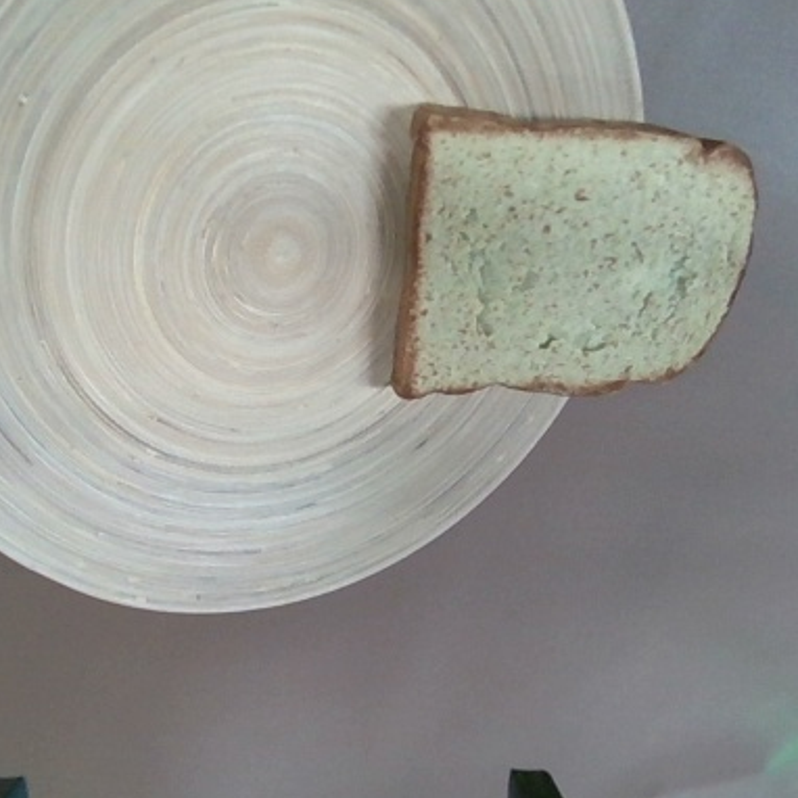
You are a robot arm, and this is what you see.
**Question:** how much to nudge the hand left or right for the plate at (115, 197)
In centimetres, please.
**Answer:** left 6.2

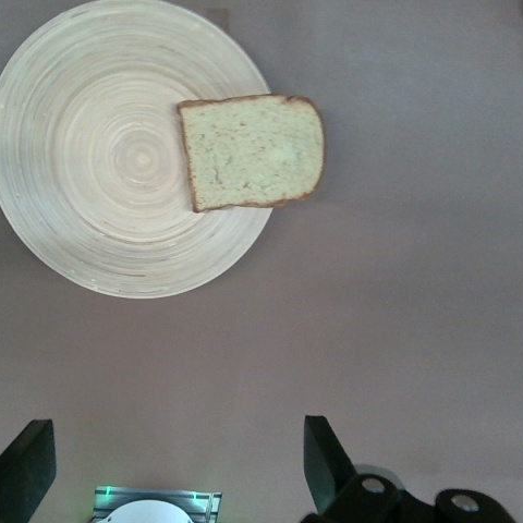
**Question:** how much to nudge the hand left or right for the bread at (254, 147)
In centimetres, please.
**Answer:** right 5.6

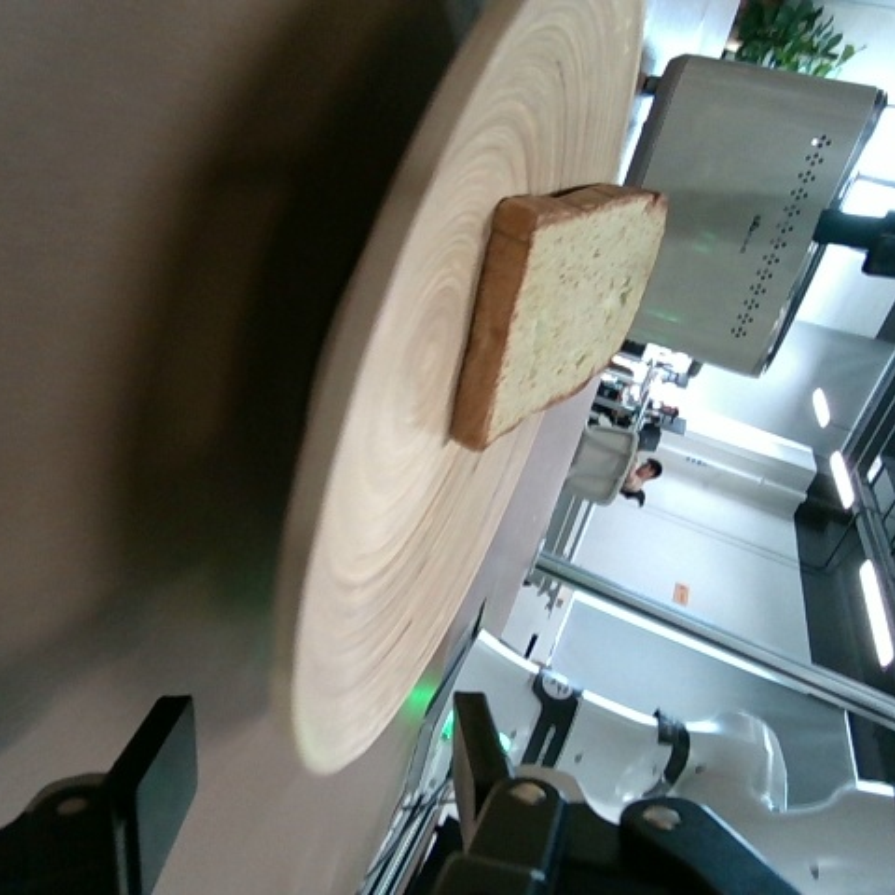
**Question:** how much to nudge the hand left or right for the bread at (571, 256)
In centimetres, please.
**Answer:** right 8.0

